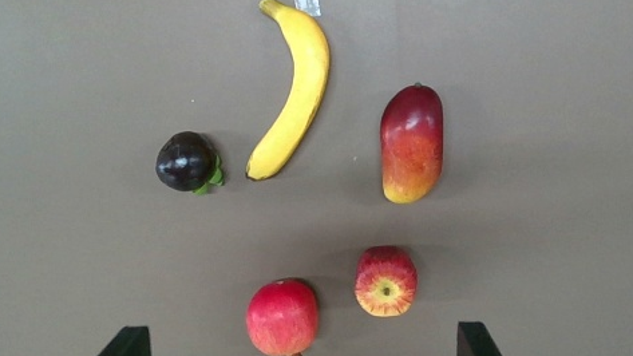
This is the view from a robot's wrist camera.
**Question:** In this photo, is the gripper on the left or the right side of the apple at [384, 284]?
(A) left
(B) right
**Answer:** (A) left

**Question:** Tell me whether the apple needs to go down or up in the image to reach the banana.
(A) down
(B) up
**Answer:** (B) up

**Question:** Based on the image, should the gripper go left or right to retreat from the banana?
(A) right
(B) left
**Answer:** (A) right

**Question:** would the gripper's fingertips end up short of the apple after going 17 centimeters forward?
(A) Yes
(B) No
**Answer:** (A) Yes

